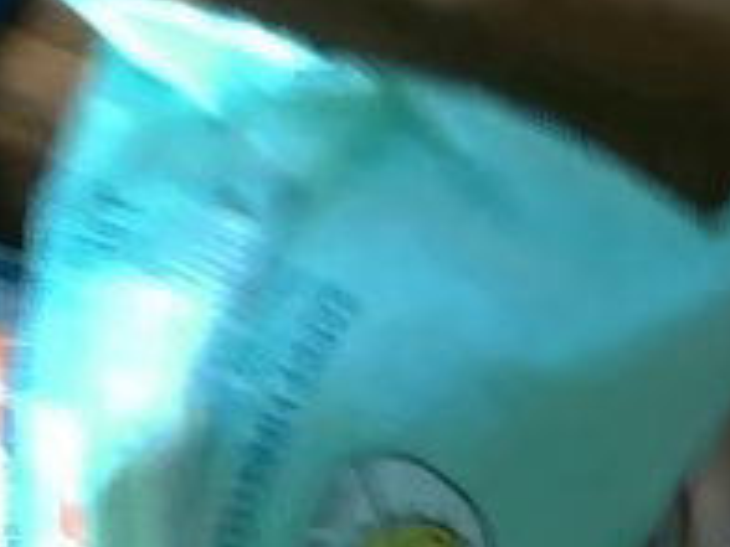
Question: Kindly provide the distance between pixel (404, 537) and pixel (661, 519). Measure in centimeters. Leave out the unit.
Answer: 2.3

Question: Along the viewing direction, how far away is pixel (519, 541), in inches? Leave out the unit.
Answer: 3.7

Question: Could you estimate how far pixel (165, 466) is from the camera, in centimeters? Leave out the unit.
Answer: 9.2

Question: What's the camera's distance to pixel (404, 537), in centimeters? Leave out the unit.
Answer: 9.3

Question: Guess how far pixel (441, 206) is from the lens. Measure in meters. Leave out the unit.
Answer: 0.096

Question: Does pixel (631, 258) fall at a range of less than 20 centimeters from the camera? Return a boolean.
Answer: true

